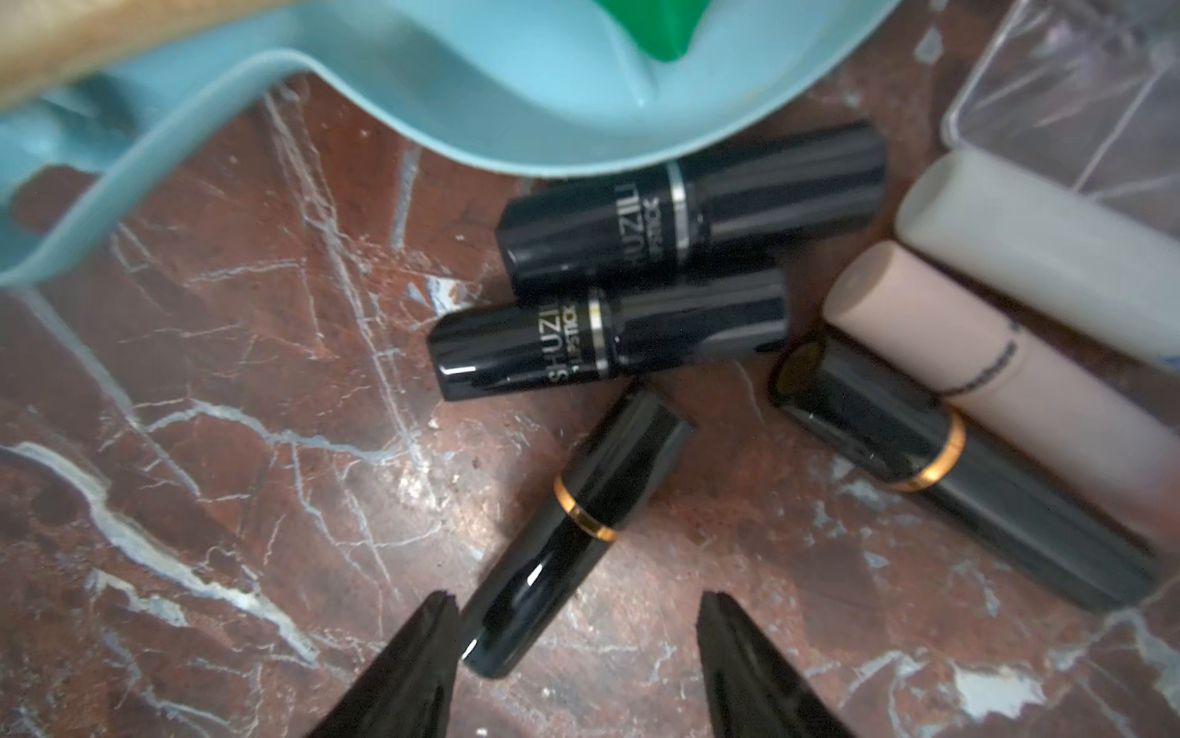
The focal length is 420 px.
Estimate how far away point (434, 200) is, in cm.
10.5
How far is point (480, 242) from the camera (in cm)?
10.5
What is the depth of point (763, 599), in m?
0.11
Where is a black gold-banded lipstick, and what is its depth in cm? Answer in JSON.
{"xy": [573, 524], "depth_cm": 9.5}
